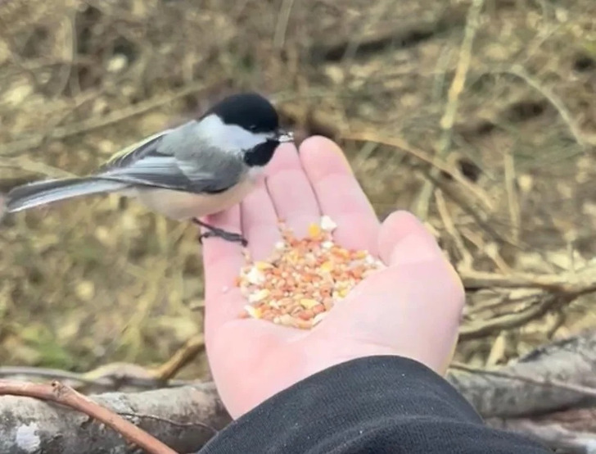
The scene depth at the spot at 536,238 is 22.9 inches.
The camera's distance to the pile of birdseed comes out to 18.0 inches.
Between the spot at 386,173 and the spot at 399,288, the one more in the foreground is the spot at 399,288.
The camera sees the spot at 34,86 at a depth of 25.7 inches.
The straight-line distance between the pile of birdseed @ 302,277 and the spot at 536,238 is 6.5 inches.
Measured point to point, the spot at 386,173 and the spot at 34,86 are 7.5 inches apart.
